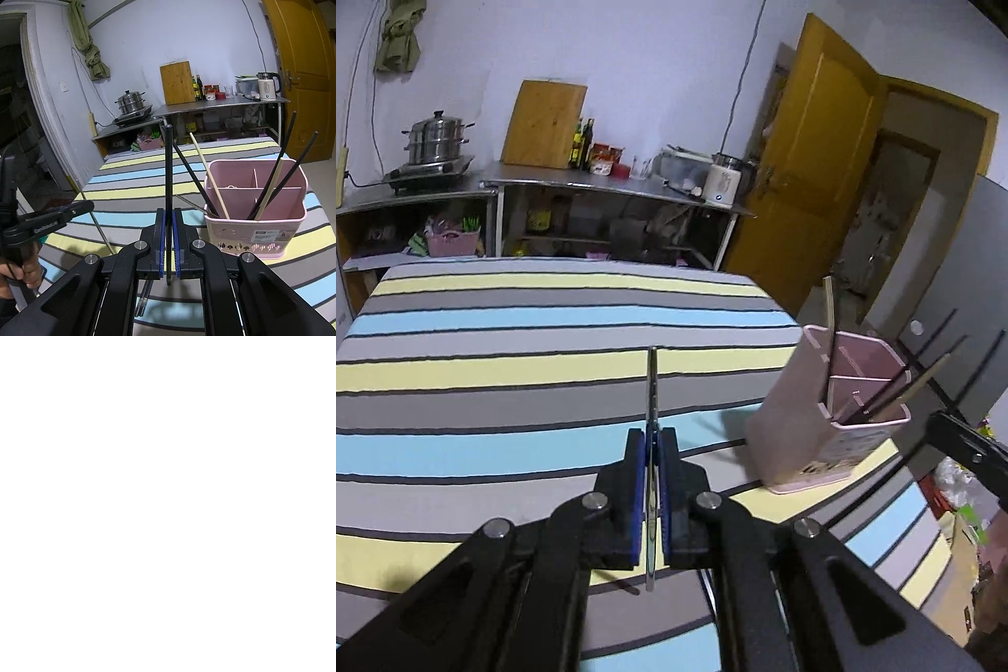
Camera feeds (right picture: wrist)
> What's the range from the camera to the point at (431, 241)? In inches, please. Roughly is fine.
34 inches
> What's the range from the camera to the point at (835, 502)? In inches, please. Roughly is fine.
11 inches
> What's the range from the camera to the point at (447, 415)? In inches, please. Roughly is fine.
9 inches
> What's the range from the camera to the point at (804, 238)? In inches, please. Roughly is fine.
68 inches
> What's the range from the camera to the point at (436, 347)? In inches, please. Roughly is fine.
12 inches
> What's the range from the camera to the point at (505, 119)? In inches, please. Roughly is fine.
41 inches
